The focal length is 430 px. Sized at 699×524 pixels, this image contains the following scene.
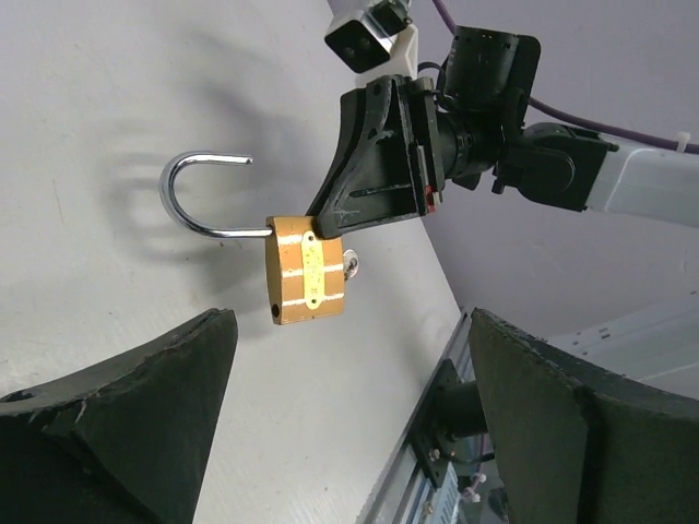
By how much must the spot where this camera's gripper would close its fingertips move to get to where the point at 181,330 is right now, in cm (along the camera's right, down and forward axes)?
(-4.7, 0.0, -3.1)

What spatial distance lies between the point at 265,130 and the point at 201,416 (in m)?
0.345

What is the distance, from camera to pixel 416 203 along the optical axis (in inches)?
12.13

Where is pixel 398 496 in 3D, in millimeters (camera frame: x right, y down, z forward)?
(44, 212, 392)

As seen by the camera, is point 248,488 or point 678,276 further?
point 678,276

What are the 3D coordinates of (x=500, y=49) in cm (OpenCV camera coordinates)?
(11.4, -16.4, 32.2)

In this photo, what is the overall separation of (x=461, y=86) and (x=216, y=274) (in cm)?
23.9

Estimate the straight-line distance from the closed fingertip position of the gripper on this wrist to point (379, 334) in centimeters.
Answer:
32.5

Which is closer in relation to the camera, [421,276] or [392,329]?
[392,329]

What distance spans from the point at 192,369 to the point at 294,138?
0.383m

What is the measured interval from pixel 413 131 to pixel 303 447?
240 millimetres

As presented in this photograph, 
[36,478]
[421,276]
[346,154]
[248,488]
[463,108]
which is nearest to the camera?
[36,478]

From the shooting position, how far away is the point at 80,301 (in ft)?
0.676

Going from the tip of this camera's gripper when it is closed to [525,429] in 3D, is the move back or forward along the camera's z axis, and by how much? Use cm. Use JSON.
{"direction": "back", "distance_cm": 5.2}

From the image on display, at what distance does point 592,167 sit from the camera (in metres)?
0.331

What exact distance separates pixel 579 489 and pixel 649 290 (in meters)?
0.761

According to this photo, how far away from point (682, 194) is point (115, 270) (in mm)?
402

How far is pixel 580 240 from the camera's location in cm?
71.4

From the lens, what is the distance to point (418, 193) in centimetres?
30.7

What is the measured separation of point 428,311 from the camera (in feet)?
2.063

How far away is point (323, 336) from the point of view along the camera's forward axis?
14.74 inches

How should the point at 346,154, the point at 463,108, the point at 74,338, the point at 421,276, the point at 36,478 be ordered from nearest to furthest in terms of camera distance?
the point at 36,478
the point at 74,338
the point at 346,154
the point at 463,108
the point at 421,276

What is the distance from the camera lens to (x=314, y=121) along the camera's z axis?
514mm

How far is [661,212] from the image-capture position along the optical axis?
0.340 metres

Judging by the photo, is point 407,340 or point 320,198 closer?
point 320,198

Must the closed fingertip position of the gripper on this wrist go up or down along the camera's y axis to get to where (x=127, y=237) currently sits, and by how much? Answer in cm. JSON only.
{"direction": "up", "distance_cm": 3.4}

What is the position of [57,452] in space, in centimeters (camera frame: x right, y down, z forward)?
(-4.2, 2.7, 6.1)
